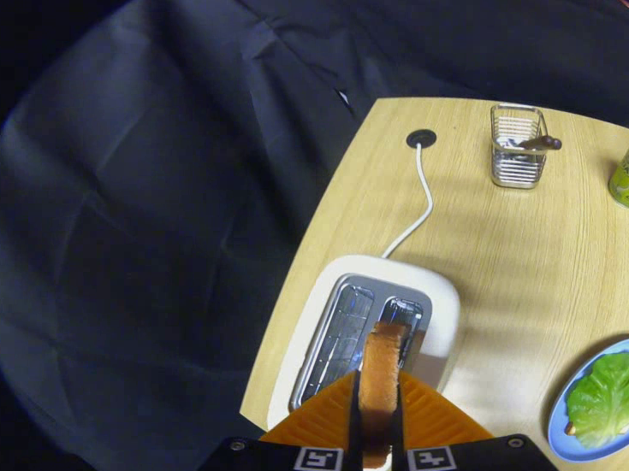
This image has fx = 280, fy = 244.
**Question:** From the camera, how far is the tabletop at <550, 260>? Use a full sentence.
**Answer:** In this image, the depth of the tabletop at <550, 260> is roughly 27.0 centimeters.

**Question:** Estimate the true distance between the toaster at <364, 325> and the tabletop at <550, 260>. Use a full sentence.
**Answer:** Between the toaster at <364, 325> and the tabletop at <550, 260>, the distance is 27.6 centimeters.

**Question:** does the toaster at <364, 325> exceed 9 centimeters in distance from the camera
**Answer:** Yes.

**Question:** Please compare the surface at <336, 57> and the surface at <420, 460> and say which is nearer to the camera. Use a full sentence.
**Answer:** Weighing the surface at <336, 57> against the surface at <420, 460> for camera distance, the nearer is the surface at <420, 460>.

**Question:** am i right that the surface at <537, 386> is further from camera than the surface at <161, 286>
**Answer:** No.

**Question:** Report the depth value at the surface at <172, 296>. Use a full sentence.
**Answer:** Relative to the camera, the surface at <172, 296> sits at a depth of 63.6 centimeters.

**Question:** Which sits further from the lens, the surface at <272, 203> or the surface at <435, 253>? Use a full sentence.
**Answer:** Comparing how far the surface at <435, 253> and the surface at <272, 203> are from the camera, the farther is the surface at <272, 203>.

